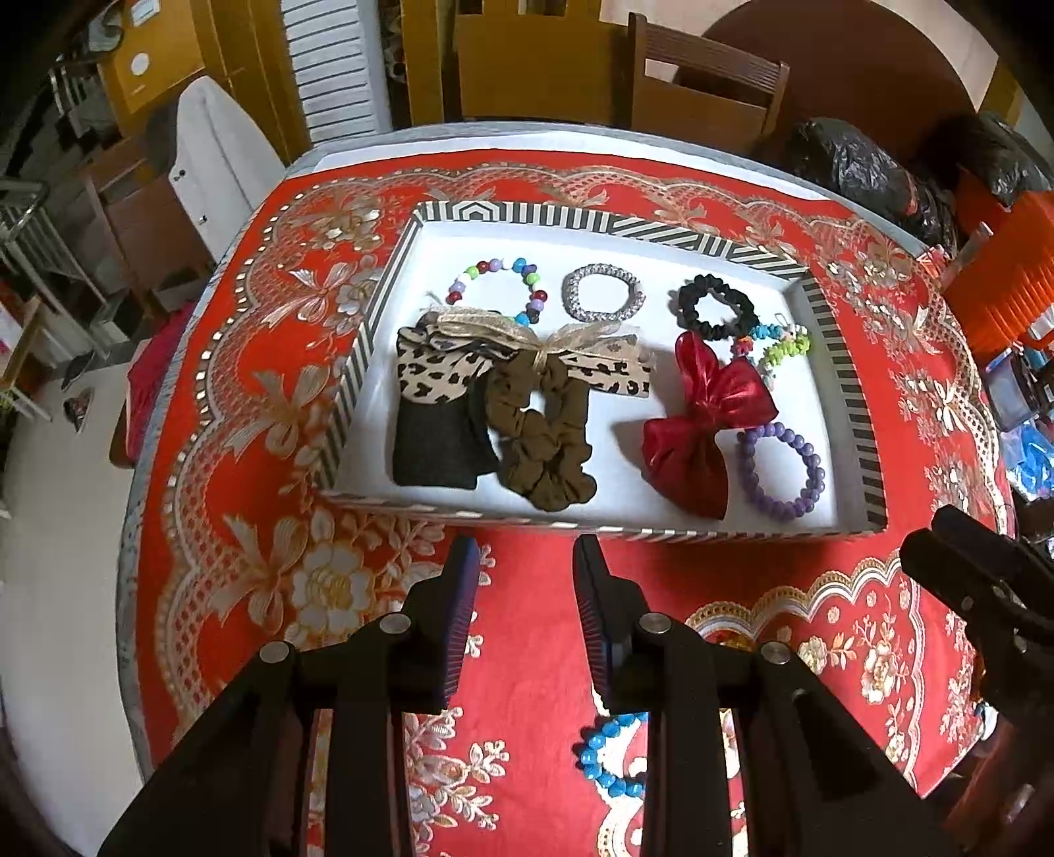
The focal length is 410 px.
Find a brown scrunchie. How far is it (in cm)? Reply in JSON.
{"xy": [547, 453], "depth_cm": 20.0}
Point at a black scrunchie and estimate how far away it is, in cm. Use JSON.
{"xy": [708, 284], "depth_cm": 27.5}
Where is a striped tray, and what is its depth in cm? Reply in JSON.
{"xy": [817, 394], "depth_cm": 25.4}
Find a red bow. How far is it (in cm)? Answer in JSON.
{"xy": [686, 471], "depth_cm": 21.0}
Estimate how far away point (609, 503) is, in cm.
21.3
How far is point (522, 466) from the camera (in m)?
0.198
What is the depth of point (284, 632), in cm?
17.5
